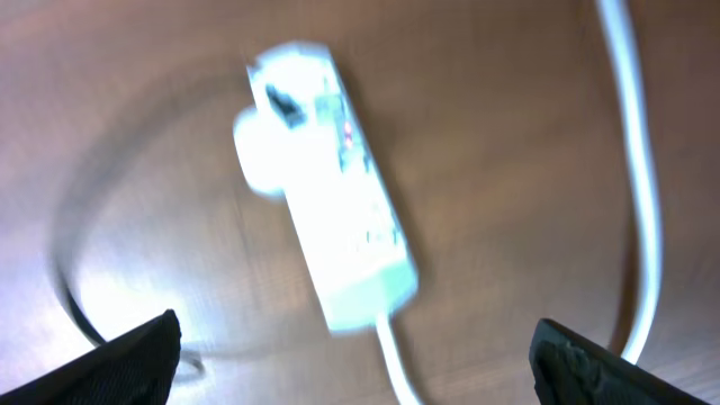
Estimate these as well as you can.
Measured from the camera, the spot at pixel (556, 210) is 9.9 in away.
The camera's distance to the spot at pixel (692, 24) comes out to 10.6 in.
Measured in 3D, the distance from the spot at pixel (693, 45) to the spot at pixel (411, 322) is 11.3 in.
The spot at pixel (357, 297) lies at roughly 9.3 in from the camera.
